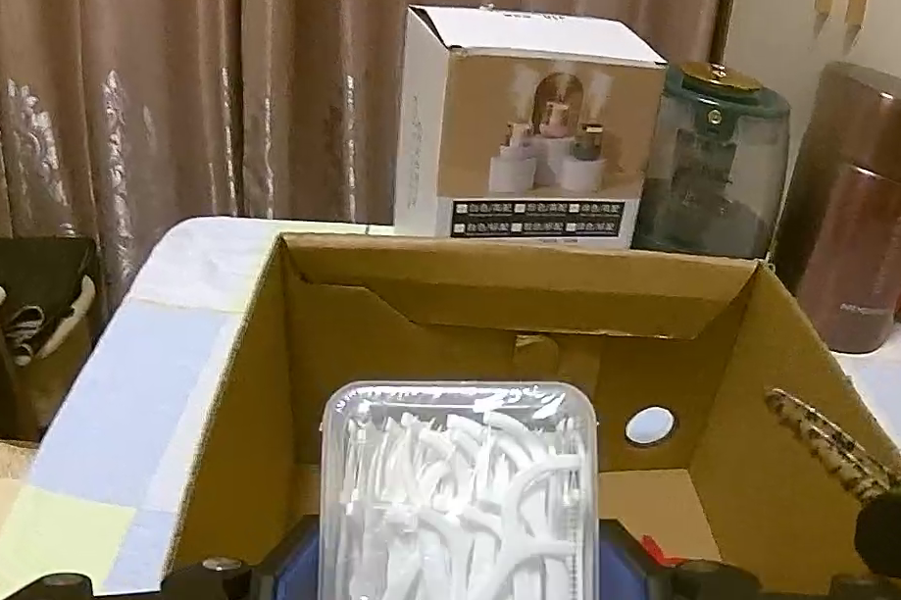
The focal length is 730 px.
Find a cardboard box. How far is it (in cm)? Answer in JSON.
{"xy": [529, 115], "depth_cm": 39.2}
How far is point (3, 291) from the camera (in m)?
1.079
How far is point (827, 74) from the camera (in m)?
0.434
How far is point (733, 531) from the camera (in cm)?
32.3
